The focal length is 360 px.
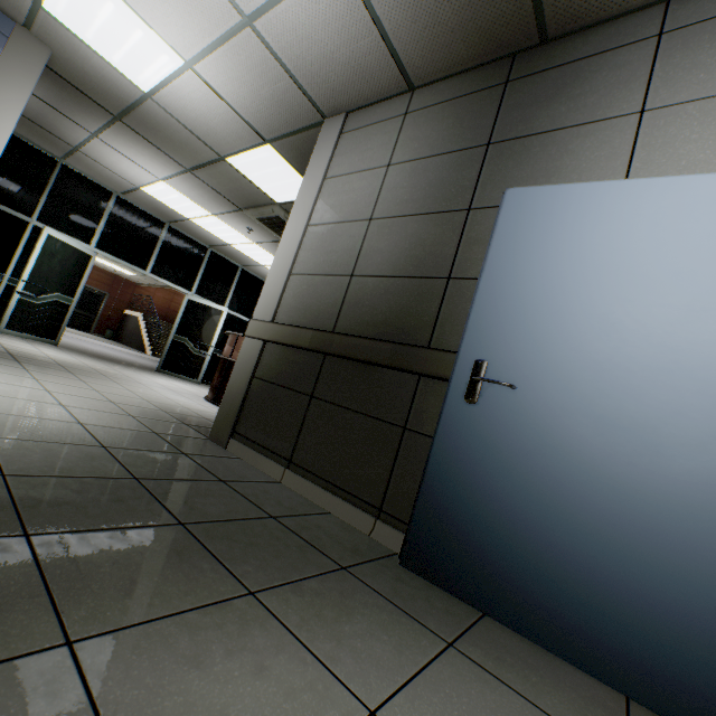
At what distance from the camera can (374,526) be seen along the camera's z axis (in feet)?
6.72

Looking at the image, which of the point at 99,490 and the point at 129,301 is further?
the point at 129,301

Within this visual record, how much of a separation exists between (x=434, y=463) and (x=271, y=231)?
5.96 meters

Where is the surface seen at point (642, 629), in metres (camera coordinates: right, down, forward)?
(0.98, 0.94, 1.24)

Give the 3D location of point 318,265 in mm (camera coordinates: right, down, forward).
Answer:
(-338, -785, 3045)

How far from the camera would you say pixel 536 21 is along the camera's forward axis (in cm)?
225

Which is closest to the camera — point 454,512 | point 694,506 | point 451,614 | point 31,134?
point 694,506

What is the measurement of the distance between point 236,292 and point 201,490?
27.9ft

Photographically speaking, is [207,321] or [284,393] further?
[207,321]

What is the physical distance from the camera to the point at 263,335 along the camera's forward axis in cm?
312

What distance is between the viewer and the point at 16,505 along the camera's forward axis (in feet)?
4.05

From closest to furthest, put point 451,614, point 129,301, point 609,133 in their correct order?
point 451,614 → point 609,133 → point 129,301

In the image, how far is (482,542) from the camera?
155cm

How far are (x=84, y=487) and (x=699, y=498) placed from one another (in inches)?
93.6

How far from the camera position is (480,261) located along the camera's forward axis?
217cm

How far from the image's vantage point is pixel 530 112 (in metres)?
2.27

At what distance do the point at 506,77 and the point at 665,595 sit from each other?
3.01 meters

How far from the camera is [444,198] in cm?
247

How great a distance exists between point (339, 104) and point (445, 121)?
1.23m

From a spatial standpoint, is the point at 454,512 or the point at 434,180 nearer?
the point at 454,512

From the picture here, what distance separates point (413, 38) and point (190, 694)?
3586 mm

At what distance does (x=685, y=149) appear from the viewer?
67.5 inches

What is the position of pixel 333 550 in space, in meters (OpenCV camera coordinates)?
(-0.11, 0.91, 1.69)
